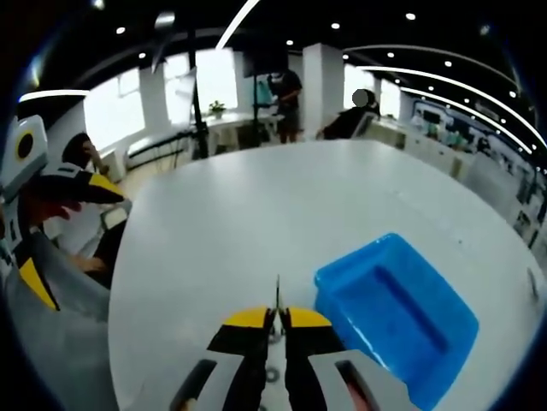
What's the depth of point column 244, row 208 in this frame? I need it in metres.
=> about 0.330 metres
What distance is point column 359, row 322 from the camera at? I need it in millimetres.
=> about 152 millimetres
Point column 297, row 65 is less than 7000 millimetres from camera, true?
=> yes
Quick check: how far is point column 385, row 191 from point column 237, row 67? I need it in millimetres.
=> about 4076 millimetres
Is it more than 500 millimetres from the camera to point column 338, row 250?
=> no
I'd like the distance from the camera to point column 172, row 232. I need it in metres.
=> about 0.277 metres
